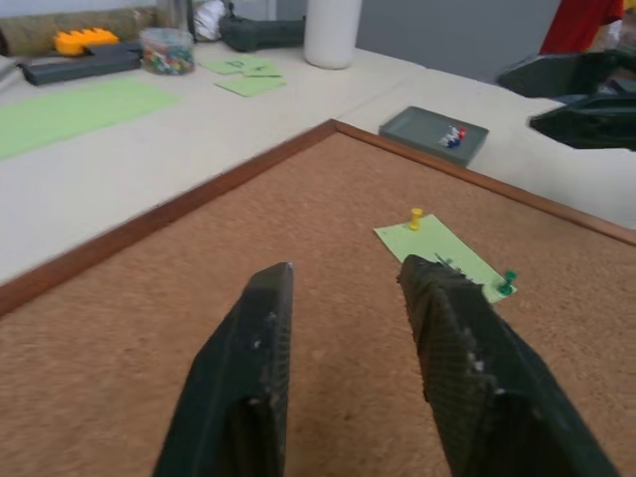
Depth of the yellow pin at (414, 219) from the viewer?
around 24.8 centimeters
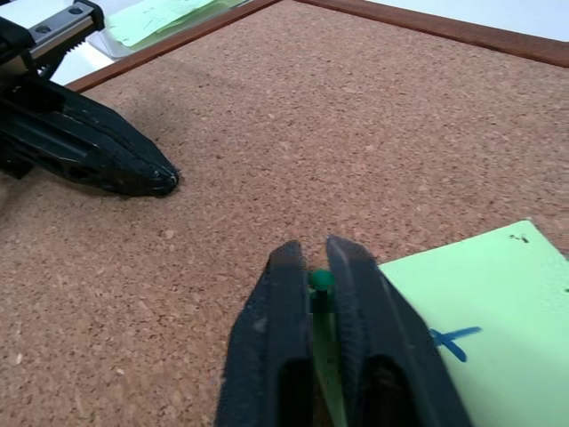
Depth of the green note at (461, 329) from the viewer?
around 9.0 centimeters
